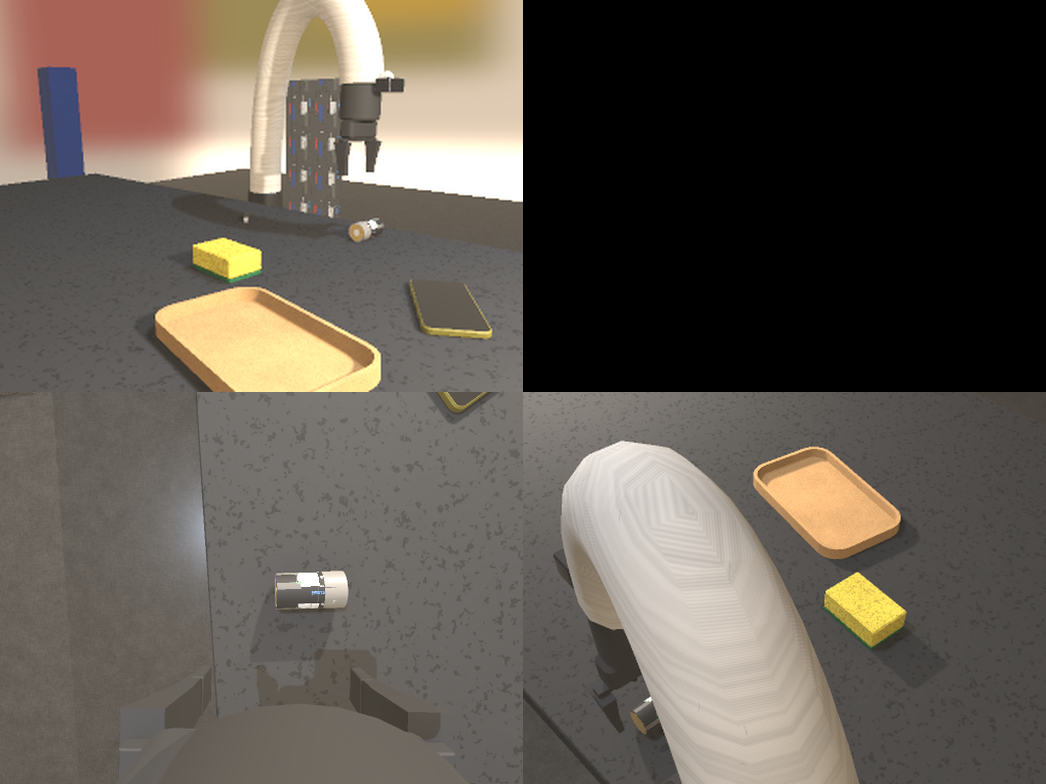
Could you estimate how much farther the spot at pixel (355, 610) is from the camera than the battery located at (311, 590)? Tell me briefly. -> Roughly 3.3 cm.
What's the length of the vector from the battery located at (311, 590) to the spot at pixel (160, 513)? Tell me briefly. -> 89.6 cm
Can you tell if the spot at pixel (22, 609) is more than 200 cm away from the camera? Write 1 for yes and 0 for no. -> 0
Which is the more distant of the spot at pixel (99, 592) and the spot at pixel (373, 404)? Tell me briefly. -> Looks like the spot at pixel (99, 592).
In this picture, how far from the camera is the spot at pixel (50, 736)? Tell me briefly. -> That's 100.9 cm.
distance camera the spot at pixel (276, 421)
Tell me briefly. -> About 24.4 cm.
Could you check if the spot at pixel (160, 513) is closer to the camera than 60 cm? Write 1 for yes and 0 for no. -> 0
